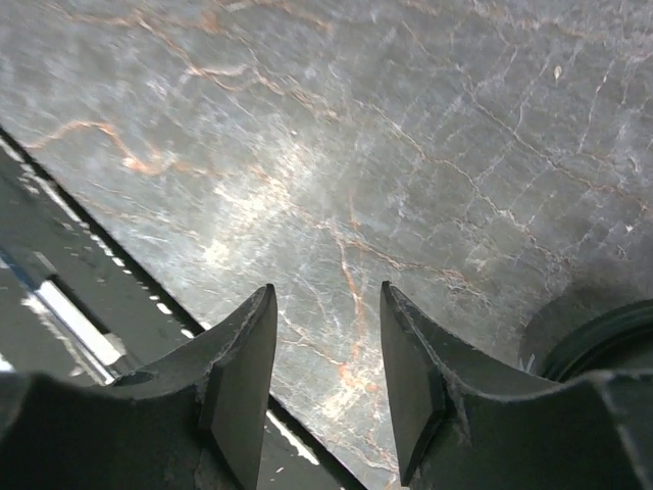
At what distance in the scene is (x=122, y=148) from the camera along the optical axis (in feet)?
0.86

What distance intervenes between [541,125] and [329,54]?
0.11 metres

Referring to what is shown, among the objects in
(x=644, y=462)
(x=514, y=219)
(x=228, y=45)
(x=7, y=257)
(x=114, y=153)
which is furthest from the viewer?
(x=7, y=257)

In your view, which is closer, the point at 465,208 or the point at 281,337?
the point at 465,208

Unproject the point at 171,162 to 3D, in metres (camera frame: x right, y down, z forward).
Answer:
(-0.089, -0.048, 0.256)

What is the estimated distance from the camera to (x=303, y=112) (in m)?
0.23

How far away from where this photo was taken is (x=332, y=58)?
0.23 m

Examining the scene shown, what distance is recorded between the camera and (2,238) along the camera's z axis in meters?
0.29

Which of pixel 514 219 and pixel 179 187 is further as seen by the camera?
pixel 179 187

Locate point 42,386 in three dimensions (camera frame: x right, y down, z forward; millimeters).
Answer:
(-22, 11, 34)

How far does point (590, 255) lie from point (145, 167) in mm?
244

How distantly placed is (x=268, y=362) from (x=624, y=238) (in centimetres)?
17.9

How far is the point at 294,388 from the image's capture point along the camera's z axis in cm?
25.2

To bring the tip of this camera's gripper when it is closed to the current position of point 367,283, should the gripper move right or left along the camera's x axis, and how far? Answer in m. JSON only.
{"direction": "right", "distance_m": 0.022}

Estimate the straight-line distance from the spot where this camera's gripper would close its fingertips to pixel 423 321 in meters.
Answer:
0.05

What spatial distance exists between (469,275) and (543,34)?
0.12 m

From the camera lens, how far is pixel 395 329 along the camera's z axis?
0.350 feet

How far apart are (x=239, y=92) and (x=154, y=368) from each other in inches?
7.57

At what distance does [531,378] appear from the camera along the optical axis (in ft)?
0.24

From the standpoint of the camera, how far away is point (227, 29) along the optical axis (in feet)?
0.79

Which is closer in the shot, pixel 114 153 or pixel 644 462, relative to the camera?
pixel 644 462

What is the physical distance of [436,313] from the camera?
228 millimetres

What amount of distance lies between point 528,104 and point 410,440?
178mm

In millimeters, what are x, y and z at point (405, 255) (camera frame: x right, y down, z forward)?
(41, 6, 229)

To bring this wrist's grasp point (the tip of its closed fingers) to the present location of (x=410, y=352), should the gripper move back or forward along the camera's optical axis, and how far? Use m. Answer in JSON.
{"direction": "back", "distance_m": 0.061}

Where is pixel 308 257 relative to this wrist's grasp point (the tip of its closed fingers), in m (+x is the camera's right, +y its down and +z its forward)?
(-0.010, -0.010, 0.092)

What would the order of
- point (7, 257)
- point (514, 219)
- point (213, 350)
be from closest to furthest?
point (213, 350)
point (514, 219)
point (7, 257)
